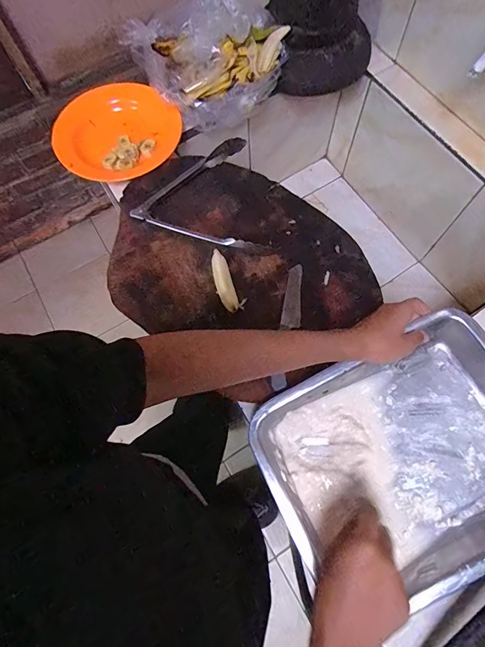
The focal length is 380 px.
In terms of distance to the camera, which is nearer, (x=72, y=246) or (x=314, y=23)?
(x=314, y=23)

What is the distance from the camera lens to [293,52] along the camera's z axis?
2.009ft

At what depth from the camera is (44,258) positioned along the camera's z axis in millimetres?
1511

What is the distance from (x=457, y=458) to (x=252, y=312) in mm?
300

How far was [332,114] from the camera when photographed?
2.680 feet

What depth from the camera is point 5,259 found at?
4.727ft

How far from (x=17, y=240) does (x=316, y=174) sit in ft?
3.700

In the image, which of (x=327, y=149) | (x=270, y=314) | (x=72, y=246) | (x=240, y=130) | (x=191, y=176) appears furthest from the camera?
(x=72, y=246)

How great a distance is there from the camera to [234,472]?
119.1 cm

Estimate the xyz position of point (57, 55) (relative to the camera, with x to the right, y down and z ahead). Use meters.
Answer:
(-0.478, -0.694, 0.946)

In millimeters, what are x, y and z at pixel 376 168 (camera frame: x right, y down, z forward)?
(293, -338, 794)

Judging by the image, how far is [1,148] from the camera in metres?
1.085

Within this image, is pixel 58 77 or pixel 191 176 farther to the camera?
pixel 58 77

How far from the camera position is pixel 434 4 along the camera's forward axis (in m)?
0.576

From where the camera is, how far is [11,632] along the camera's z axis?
459 millimetres

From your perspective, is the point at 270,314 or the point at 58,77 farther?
the point at 58,77

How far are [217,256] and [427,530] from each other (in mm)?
412

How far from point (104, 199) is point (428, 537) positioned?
1.432m

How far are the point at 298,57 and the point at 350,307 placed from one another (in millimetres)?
449

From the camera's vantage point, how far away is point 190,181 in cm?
58.4

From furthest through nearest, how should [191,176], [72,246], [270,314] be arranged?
[72,246], [191,176], [270,314]

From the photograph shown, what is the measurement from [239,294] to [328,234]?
165 mm

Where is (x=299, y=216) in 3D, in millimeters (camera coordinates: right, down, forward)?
(89, -166, 570)
